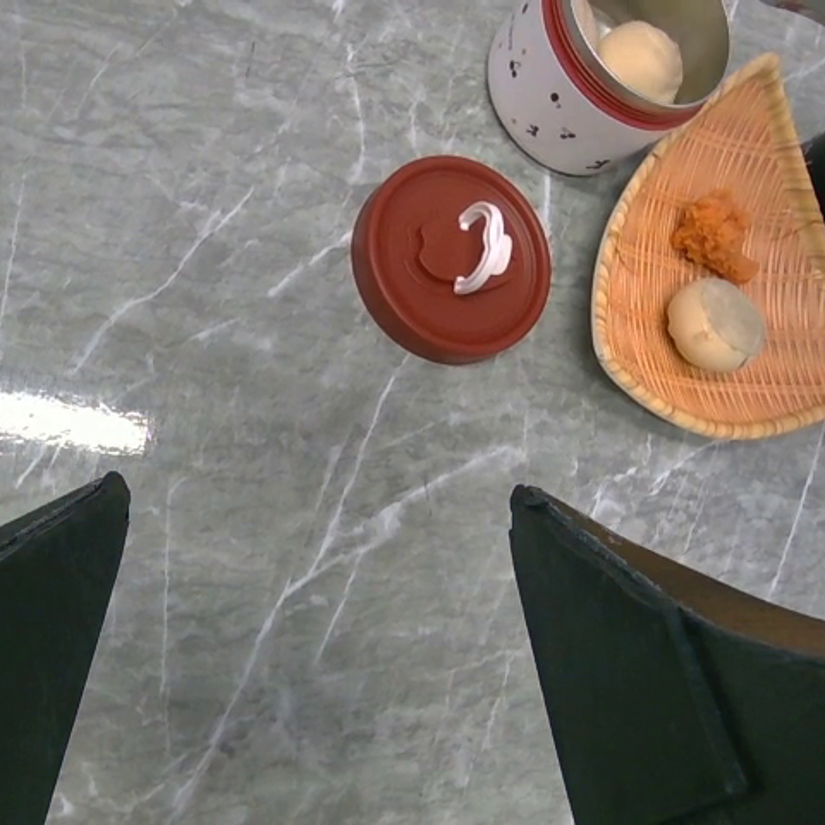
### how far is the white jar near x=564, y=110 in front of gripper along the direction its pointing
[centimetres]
About 28.0 centimetres.

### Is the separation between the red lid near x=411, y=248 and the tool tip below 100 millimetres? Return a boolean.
False

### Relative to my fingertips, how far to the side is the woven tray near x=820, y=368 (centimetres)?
Right 31.6 centimetres.

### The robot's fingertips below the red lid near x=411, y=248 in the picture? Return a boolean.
True.

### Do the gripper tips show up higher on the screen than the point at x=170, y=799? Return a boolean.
True.

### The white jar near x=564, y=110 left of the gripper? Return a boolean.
False

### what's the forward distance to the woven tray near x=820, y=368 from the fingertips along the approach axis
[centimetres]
About 22.5 centimetres.

